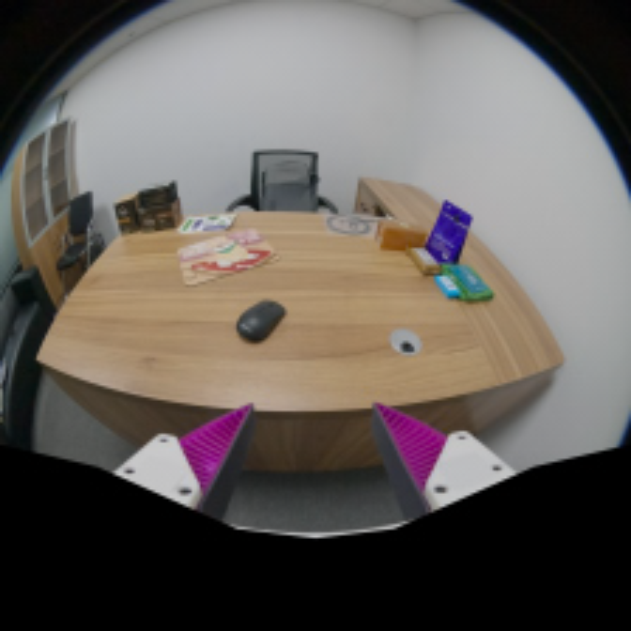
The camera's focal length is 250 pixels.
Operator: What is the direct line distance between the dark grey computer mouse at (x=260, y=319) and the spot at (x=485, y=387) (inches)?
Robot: 18.8 inches
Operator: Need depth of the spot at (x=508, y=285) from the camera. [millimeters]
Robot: 713 millimeters
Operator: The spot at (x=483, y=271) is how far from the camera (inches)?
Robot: 29.4 inches
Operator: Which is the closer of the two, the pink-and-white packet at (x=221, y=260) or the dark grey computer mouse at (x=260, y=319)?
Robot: the dark grey computer mouse
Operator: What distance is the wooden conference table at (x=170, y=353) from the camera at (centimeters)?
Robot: 39.5 centimeters
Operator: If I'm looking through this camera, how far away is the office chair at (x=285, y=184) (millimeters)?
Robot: 1303 millimeters
